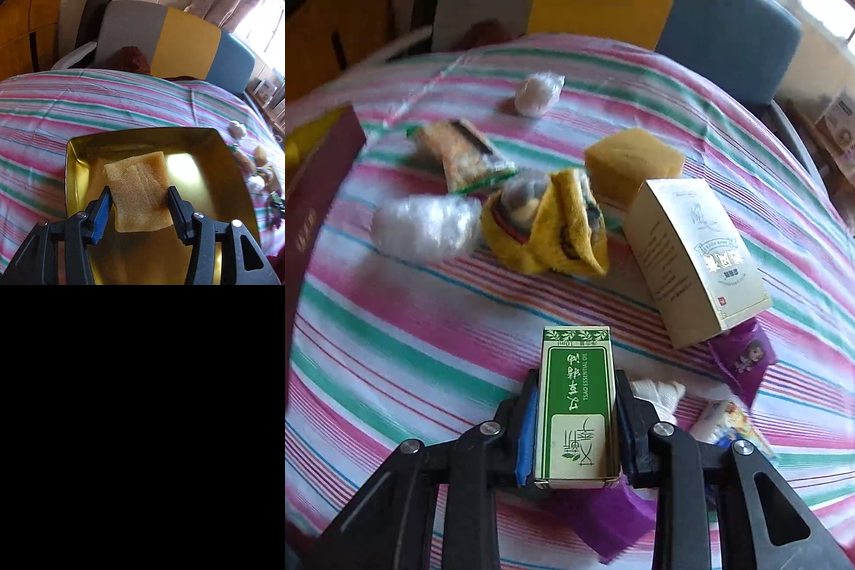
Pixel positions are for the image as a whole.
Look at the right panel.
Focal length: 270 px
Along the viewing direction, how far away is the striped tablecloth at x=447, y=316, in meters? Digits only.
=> 0.156
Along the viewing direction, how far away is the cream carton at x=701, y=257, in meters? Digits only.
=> 0.140
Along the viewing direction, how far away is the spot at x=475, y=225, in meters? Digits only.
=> 0.156
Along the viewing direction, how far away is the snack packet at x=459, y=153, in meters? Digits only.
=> 0.171
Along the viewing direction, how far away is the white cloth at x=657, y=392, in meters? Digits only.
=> 0.147
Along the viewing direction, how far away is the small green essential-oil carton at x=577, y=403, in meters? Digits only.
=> 0.096
